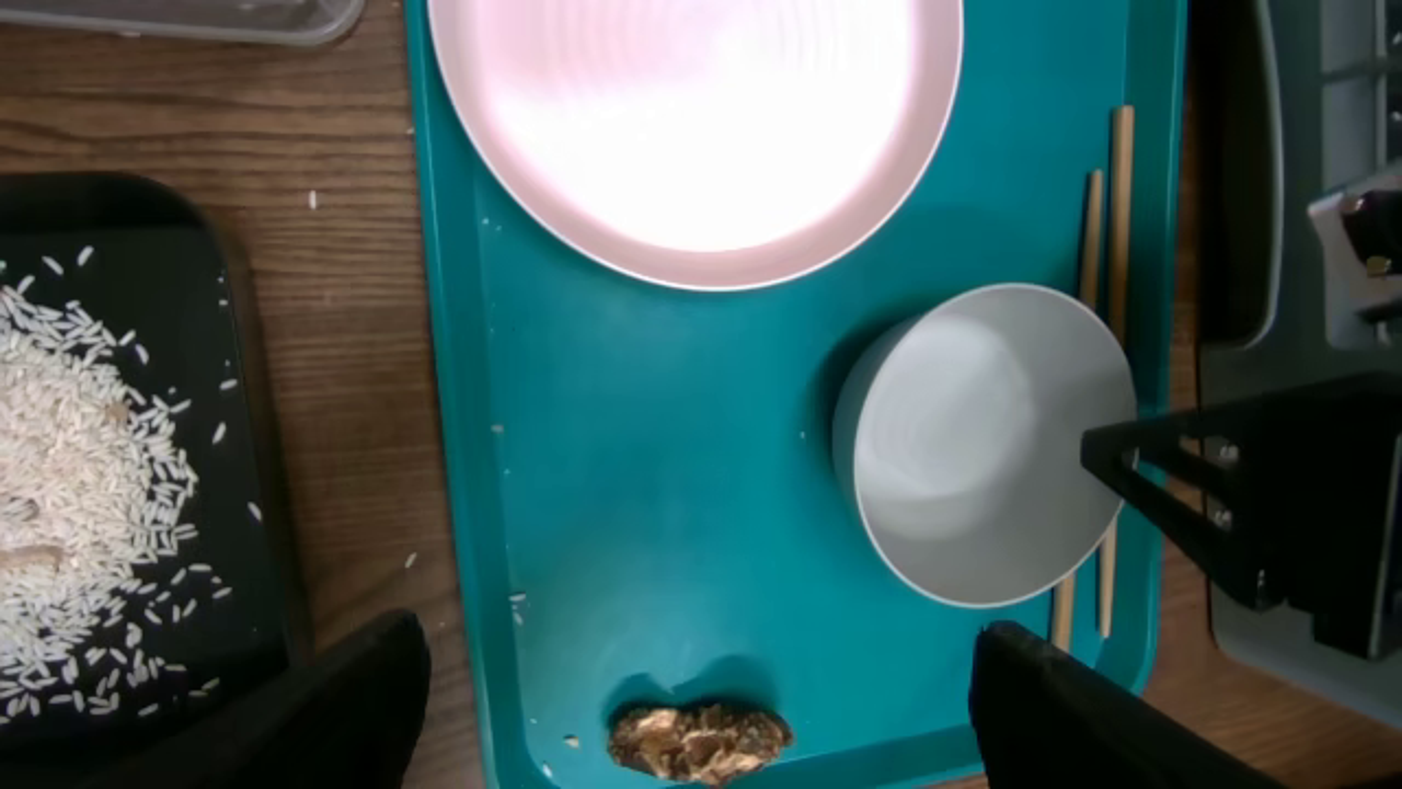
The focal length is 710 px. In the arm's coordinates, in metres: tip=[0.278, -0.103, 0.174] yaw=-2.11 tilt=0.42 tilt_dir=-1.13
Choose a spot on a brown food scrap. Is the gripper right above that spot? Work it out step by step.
Brown food scrap: pixel (693, 746)
Where the gripper would land: (585, 433)
Error right in the image ~ 0.039 m
Error up in the image ~ -0.121 m
Image right, in the arm's axes = (cos(yaw), sin(yaw)) = (cos(-2.11), sin(-2.11)) = (-0.513, -0.858)
Image up, in the arm's axes = (-sin(yaw), cos(yaw)) = (0.858, -0.513)
Move = error right * image right + error up * image up = 0.039 * (-0.513, -0.858) + (-0.121) * (0.858, -0.513) = (-0.124, 0.029) m
Target = tip + move = (0.278, -0.103) + (-0.124, 0.029) = (0.154, -0.074) m
Length of the move = sqrt((-0.124)**2 + 0.029**2) = 0.127 m
Lined up (within 0.02 m)? 0.127 >= 0.02, so no
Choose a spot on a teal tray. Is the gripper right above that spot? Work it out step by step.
Teal tray: pixel (653, 513)
Where the gripper would land: (585, 433)
Error right in the image ~ 0.027 m
Error up in the image ~ -0.033 m
Image right, in the arm's axes = (cos(yaw), sin(yaw)) = (cos(-2.11), sin(-2.11)) = (-0.513, -0.858)
Image up, in the arm's axes = (-sin(yaw), cos(yaw)) = (0.858, -0.513)
Move = error right * image right + error up * image up = 0.027 * (-0.513, -0.858) + (-0.033) * (0.858, -0.513) = (-0.042, -0.006) m
Target = tip + move = (0.278, -0.103) + (-0.042, -0.006) = (0.236, -0.109) m
Length of the move = sqrt((-0.042)**2 + (-0.006)**2) = 0.042 m
Lined up (within 0.02 m)? 0.042 >= 0.02, so no
